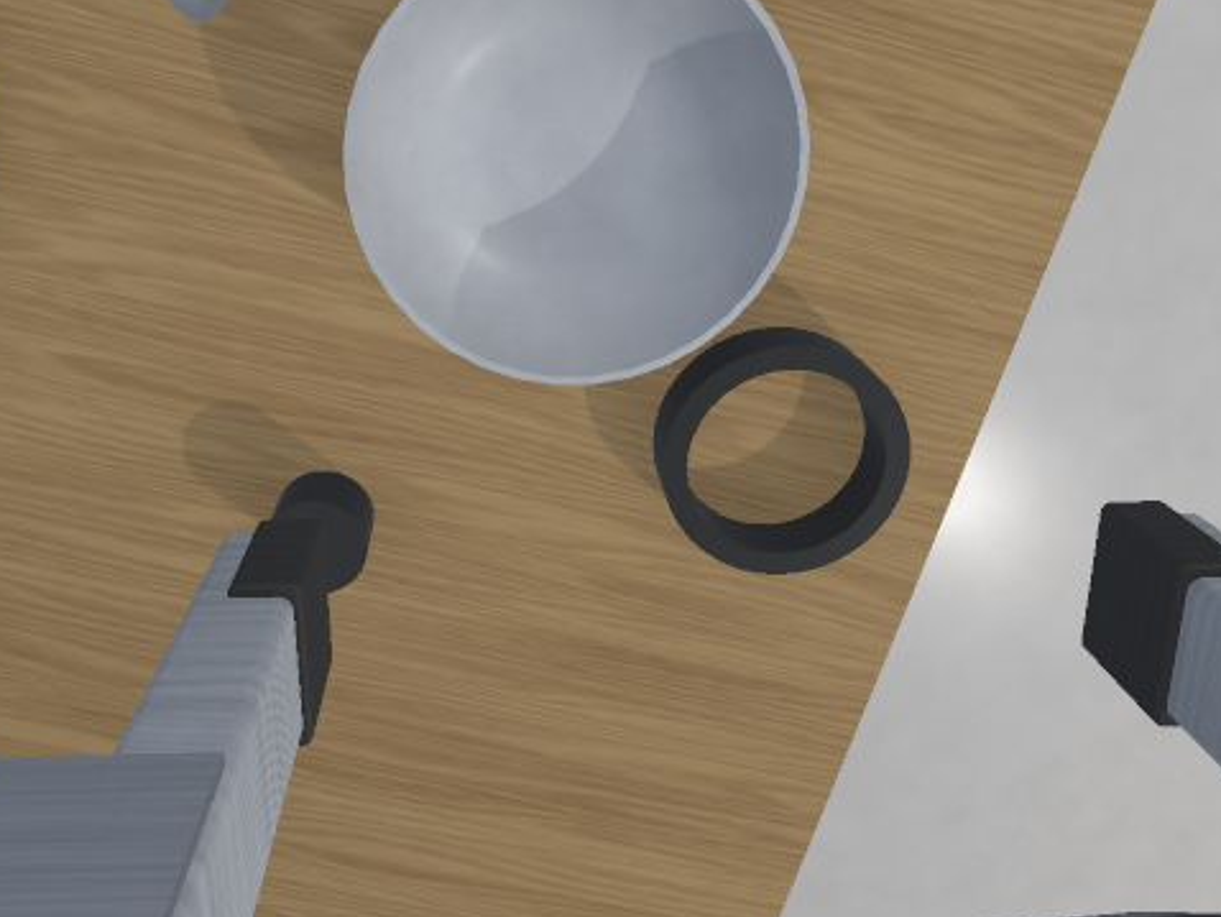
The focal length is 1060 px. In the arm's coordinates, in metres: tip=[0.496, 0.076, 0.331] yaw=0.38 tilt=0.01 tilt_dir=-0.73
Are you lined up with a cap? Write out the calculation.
Cap: pixel (338, 514)
Going straight down, the gripper lands at: (567, 218)
Gap right in the picture ~ -0.089 m
Gap up in the picture ~ -0.108 m
Picture right, in the arm's axes = (cos(yaw), sin(yaw)) = (cos(0.38), sin(0.38)) = (0.929, 0.371)
Picture up, in the arm's axes = (-sin(yaw), cos(yaw)) = (-0.371, 0.929)
Move = gap right * picture right + gap up * picture up = -0.089 * (0.929, 0.371) + (-0.108) * (-0.371, 0.929) = (-0.043, -0.133) m
Goal = tip + move = (0.496, 0.076) + (-0.043, -0.133) = (0.453, -0.057) m
Distance to move = sqrt((-0.043)**2 + (-0.133)**2) = 0.140 m
Lined up (within 0.02 m)? 0.140 >= 0.02, so no
